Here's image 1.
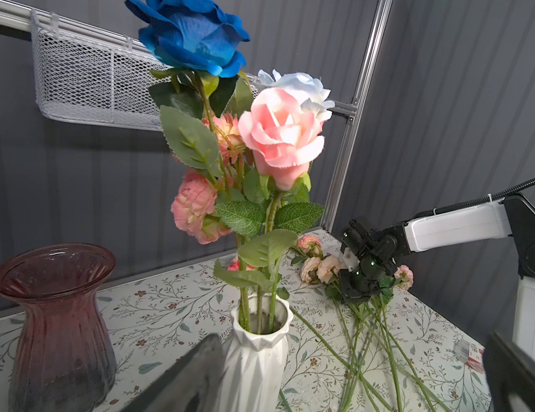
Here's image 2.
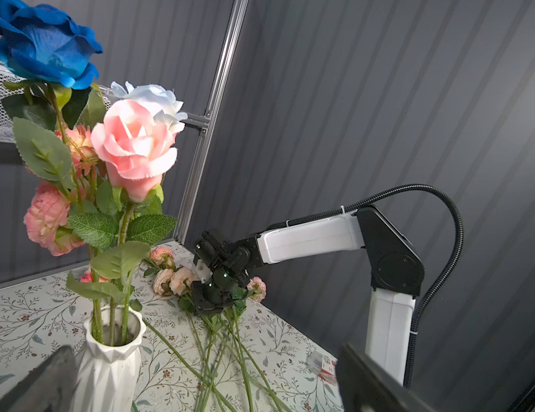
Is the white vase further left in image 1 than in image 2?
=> No.
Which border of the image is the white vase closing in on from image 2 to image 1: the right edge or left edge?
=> Right edge.
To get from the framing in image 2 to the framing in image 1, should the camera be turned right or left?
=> Left.
